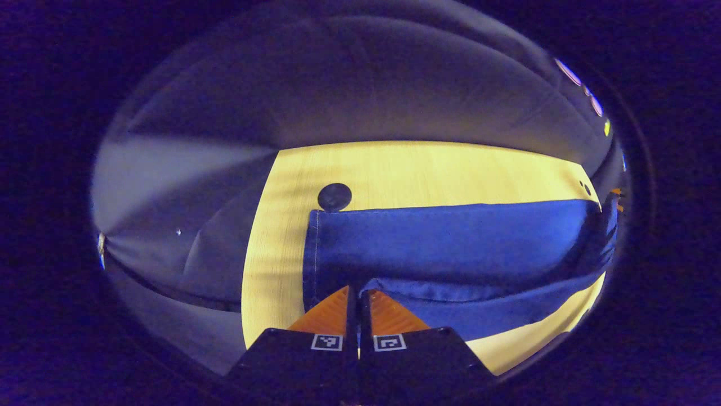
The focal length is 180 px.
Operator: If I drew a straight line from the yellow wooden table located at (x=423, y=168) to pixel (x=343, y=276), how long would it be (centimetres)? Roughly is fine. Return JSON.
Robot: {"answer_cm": 23}
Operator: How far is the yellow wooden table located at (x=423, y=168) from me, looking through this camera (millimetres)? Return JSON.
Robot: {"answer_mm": 287}
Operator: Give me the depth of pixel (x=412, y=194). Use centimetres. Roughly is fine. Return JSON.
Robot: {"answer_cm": 27}
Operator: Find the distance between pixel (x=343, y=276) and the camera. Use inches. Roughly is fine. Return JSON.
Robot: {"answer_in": 9}
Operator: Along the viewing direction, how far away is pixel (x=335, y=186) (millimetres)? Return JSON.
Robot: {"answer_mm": 282}
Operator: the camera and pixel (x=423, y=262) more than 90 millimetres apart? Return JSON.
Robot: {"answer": true}
